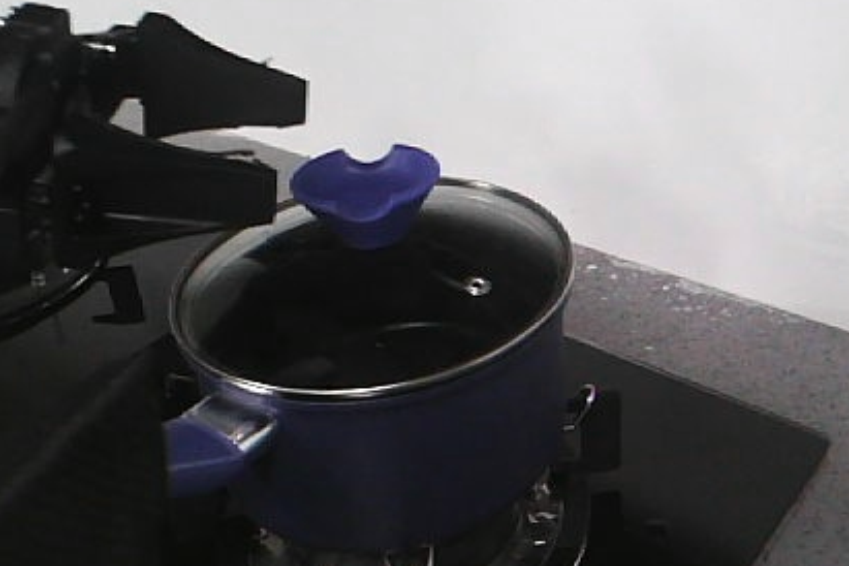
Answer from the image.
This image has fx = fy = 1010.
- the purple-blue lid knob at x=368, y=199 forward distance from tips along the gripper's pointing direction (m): 0.27
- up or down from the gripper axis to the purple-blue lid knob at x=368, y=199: down
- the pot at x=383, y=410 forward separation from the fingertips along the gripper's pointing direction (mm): 209
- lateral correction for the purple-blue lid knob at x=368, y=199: left
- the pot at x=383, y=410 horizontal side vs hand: left
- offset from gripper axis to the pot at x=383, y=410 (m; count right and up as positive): -0.06, -0.15
